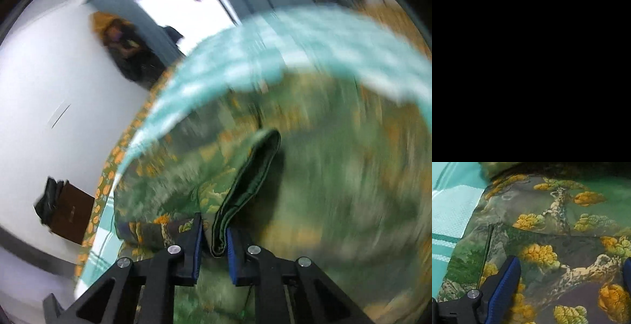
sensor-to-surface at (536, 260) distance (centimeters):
12.4
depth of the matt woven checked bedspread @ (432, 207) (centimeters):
19.7
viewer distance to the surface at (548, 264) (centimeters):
12.1
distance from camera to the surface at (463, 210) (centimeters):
19.0
